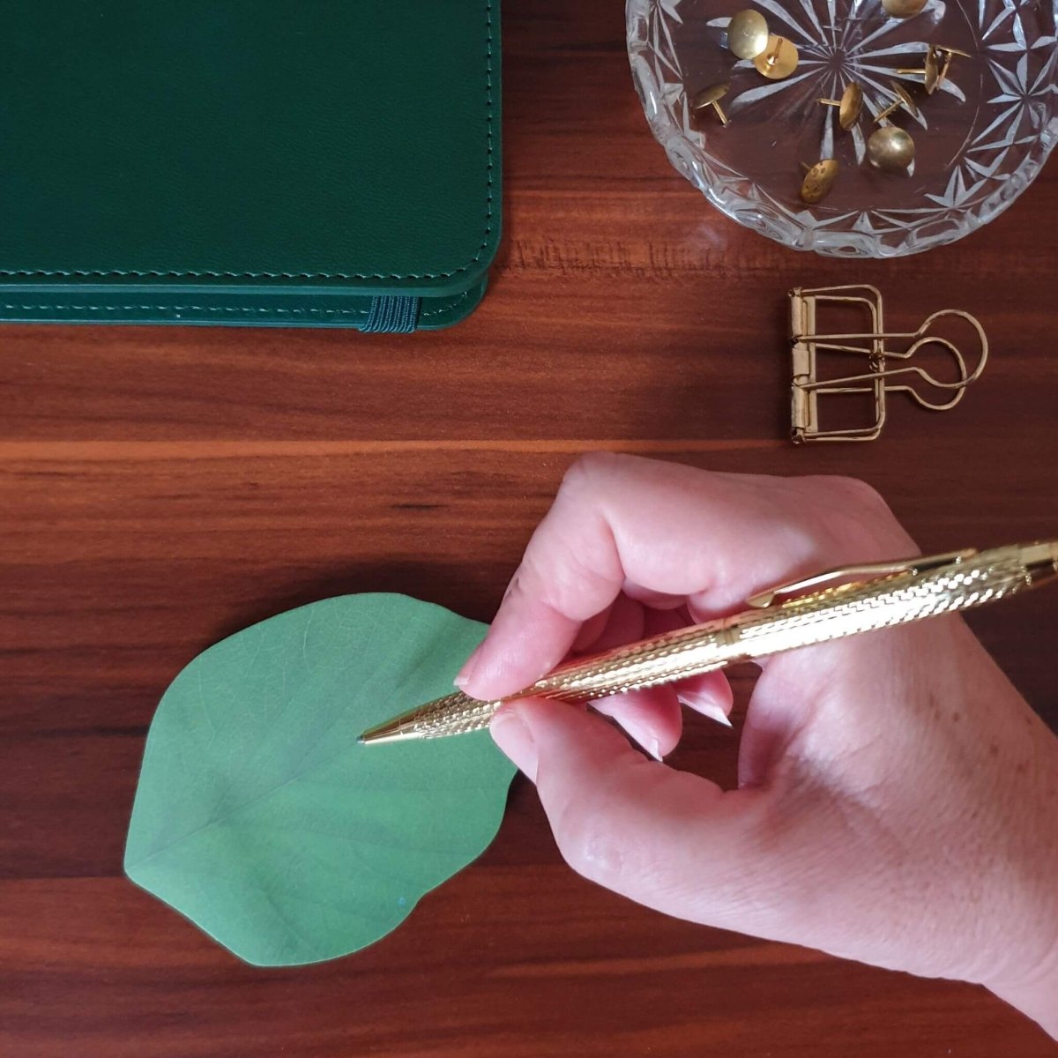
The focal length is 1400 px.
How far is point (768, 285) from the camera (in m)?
0.317
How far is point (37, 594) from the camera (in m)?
0.295
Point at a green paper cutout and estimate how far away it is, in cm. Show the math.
Pixel: (309, 782)
Endpoints: (185, 912), (465, 620)
Size in pixels = √((465 - 185)² + (912 - 620)²) = 405 px
Real size ≈ 8.5 cm
Distance from the camera = focal length · real size / size in pixels = 1400 · 8.5 / 405 = 29.4 cm
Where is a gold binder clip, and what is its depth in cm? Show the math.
Pixel: (874, 361)
Endpoints: (793, 363), (986, 356)
Size in pixels = √((986 - 793)² + (363 - 356)²) = 193 px
Real size ≈ 4.3 cm
Distance from the camera = focal length · real size / size in pixels = 1400 · 4.3 / 193 = 31.2 cm
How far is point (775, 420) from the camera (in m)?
0.313
